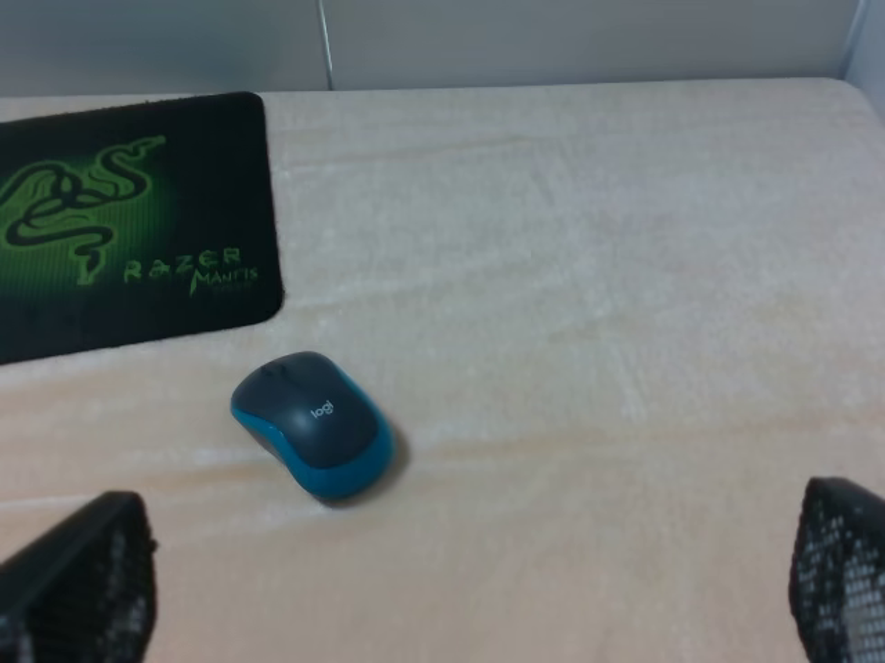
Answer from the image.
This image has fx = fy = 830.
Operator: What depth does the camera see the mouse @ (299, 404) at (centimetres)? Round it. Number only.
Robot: 40
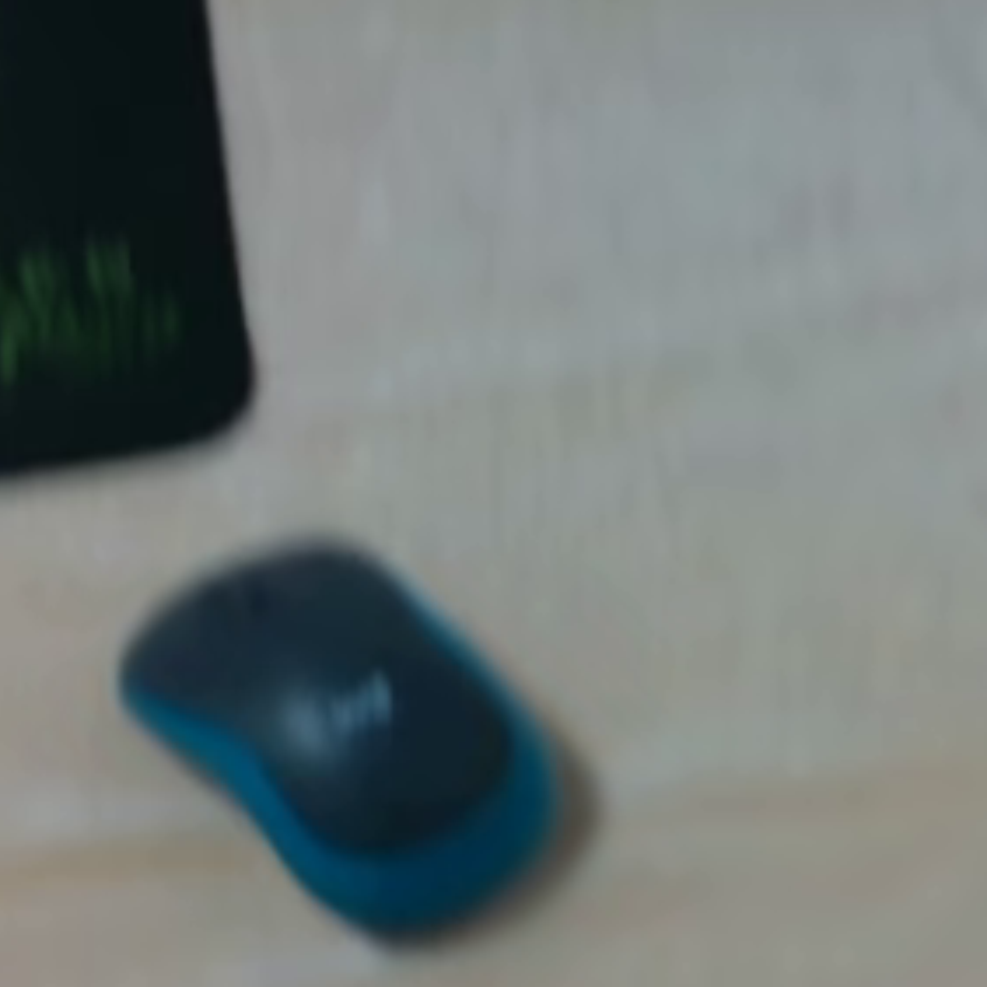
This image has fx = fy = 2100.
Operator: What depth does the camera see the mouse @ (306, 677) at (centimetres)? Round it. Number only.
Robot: 38
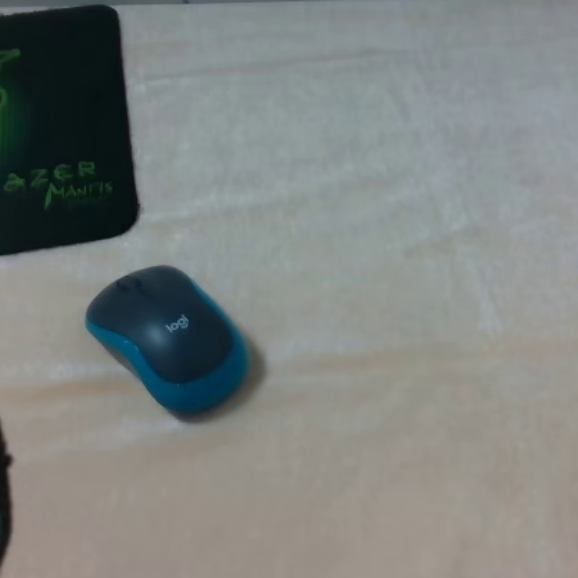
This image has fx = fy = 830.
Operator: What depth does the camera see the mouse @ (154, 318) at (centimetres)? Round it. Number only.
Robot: 40
